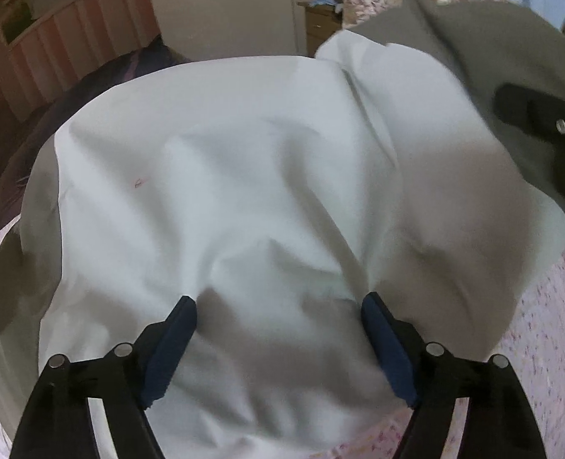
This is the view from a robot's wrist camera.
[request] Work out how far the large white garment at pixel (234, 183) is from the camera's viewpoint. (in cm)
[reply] ~14.1 cm
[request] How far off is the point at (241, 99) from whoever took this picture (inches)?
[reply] ~6.9 in
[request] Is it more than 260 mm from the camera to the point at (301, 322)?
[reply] No
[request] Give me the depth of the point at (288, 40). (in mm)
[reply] ~1941 mm
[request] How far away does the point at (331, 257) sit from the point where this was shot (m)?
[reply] ~0.122 m
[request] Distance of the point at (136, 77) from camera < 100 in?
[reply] Yes
